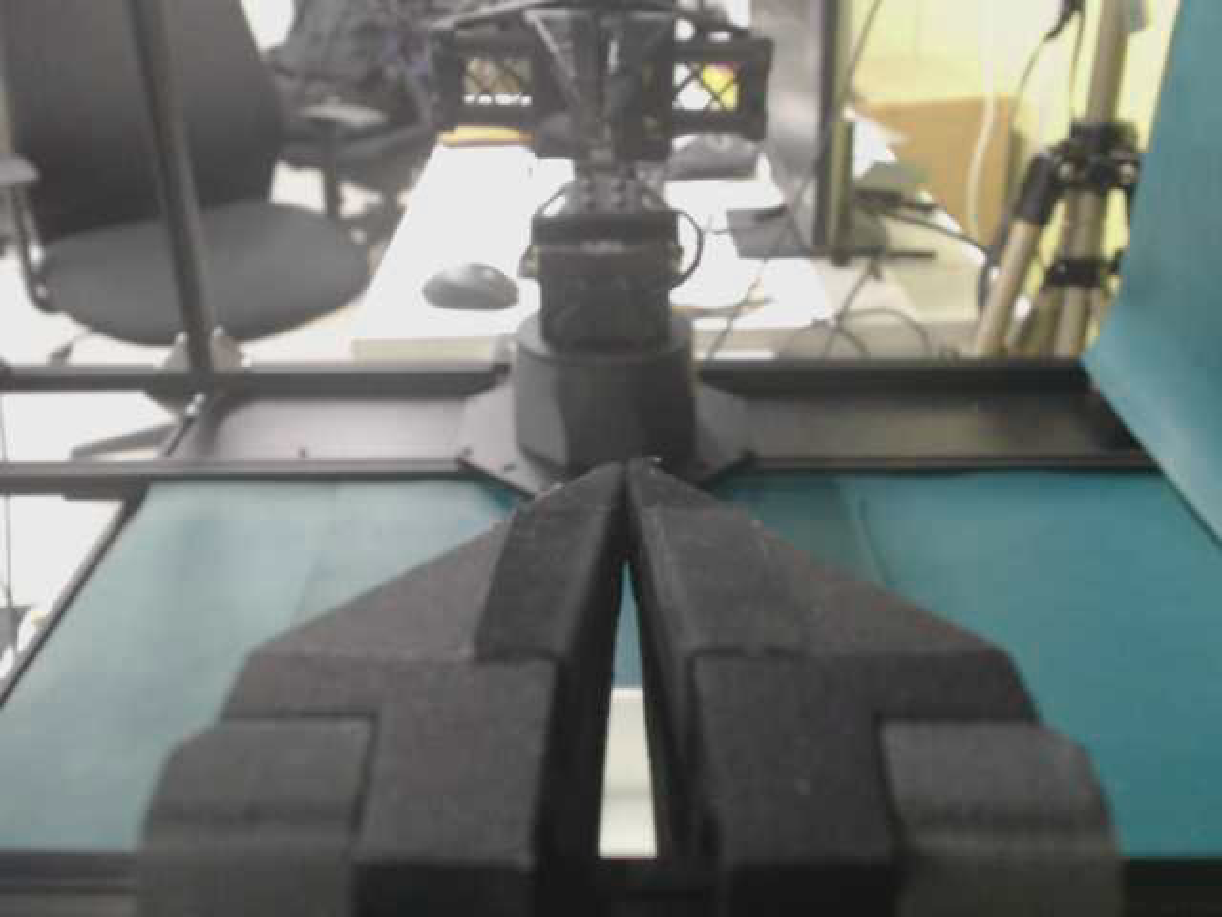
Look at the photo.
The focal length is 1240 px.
Query: The dark computer mouse @ x=468, y=289 from the black metal frame rail @ x=917, y=432, distance? A rough figure will do. Tell me briefly.
Result: Roughly 0.6 m in a straight line.
Query: length the dark computer mouse please
A rough figure will do. Tell me briefly.
Result: Around 0.1 m, longest side.
Query: Estimate the distance from the camera to the black swivel office chair. A rough figure will do. Answer in a sentence.
Result: The camera is 2.1 m from the black swivel office chair.
Query: Farther one, the dark computer mouse or the black metal frame rail? Tell me briefly.
Result: Looks like the dark computer mouse.
